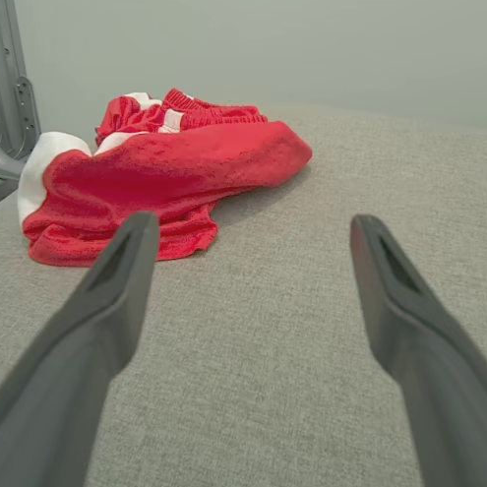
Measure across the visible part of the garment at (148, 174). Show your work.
Physical size ≈ 20.0 cm
Endpoints: (20, 184), (304, 164)
Size in the image = √((304 − 20)² + (184 − 164)²) = 285 px
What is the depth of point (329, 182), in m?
0.380
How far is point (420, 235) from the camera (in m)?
0.321
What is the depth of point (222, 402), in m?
0.227
